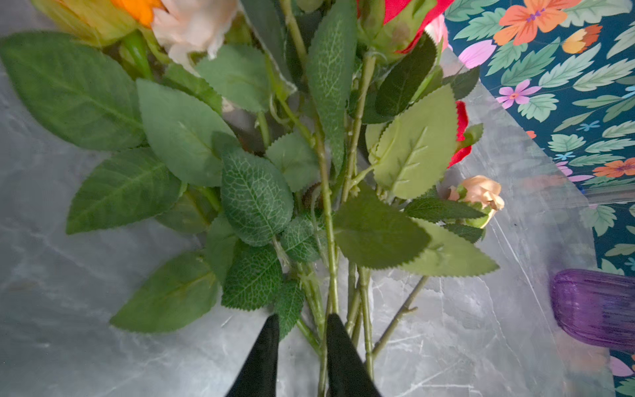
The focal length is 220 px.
point (x=98, y=272) camera range:
4.0 inches.
point (x=448, y=112) behind point (x=235, y=213) (depth):
0.9 inches.
measured distance point (x=534, y=202) to point (x=195, y=122):
21.2 inches.
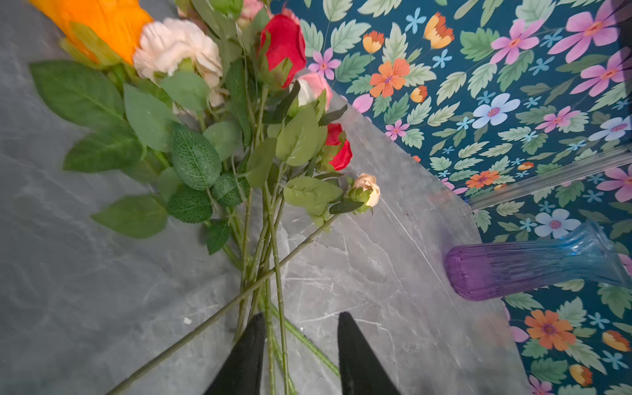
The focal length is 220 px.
point (x=246, y=298) camera range:
7.4 inches.
measured distance point (x=246, y=298) to point (x=227, y=381):
5.2 inches.
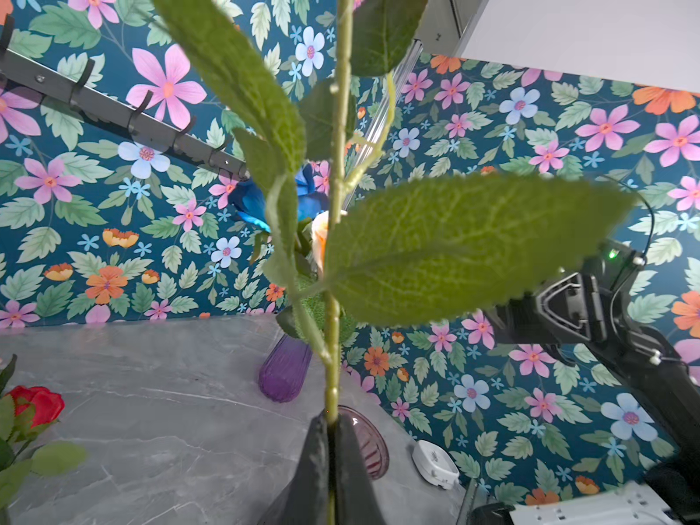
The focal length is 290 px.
point (x=410, y=437) camera range:
32.1 inches.
measured distance point (x=673, y=509) to point (x=266, y=31):
37.9 inches.
